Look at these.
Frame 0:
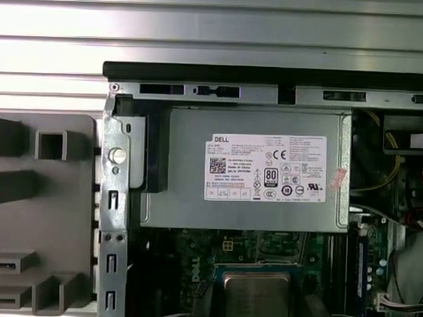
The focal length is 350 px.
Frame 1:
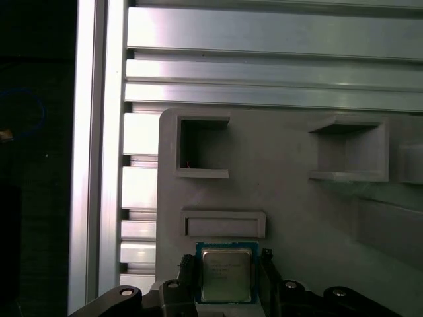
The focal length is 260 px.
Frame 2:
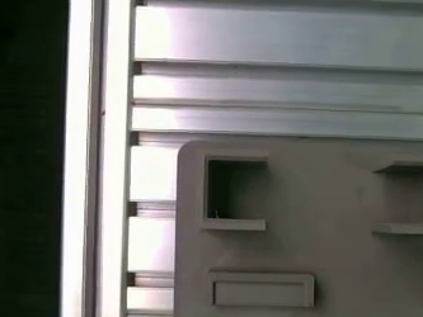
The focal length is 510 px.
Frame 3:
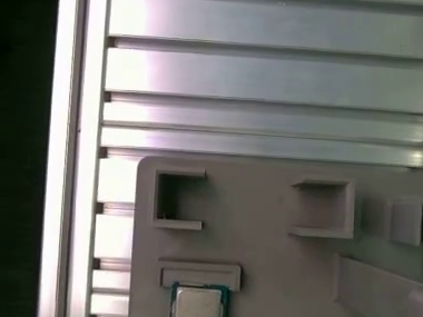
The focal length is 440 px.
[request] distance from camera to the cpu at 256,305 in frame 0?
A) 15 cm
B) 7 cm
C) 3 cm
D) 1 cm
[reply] A)
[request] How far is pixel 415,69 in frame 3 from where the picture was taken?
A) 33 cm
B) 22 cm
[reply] A)
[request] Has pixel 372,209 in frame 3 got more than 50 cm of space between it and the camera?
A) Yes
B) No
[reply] B)
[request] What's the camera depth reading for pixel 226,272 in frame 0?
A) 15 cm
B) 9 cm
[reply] A)
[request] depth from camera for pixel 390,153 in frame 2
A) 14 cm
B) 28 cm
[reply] B)
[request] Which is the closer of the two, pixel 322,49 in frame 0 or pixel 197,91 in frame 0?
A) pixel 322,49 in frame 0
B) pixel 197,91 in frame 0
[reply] B)
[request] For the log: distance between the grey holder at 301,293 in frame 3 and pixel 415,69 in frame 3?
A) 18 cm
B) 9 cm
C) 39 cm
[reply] A)
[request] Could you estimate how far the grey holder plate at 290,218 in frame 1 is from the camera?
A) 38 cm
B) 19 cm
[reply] B)
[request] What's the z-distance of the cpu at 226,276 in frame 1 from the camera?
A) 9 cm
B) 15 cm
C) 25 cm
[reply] B)
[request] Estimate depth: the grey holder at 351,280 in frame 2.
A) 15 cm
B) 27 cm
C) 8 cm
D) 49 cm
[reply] B)
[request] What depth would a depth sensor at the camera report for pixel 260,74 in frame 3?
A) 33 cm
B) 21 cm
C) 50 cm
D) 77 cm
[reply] A)
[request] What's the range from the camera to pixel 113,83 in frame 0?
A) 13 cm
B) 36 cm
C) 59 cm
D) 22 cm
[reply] D)
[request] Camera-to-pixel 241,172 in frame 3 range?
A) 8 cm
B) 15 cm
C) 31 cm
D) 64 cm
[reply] C)
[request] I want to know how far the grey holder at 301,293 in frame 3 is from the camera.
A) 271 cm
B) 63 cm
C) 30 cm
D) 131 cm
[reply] C)
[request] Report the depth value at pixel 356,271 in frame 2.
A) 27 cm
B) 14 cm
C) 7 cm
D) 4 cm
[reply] A)
